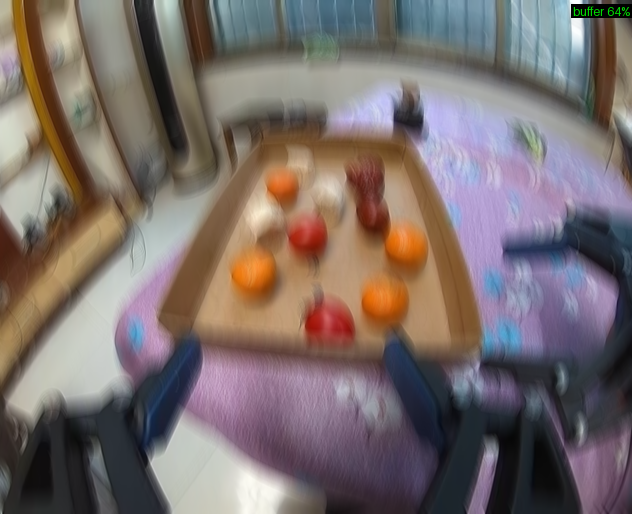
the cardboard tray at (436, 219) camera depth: 23cm.
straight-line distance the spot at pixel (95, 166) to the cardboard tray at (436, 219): 205cm.
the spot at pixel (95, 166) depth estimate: 137cm.
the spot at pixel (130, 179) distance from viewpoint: 156cm.
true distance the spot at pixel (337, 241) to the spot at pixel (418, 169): 14cm.
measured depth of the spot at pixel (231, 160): 160cm.
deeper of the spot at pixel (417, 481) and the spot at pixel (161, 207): The spot at pixel (161, 207).
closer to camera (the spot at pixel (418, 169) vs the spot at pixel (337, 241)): The spot at pixel (337, 241).
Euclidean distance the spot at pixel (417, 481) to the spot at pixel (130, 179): 209cm.
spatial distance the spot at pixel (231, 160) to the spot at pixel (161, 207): 62cm.
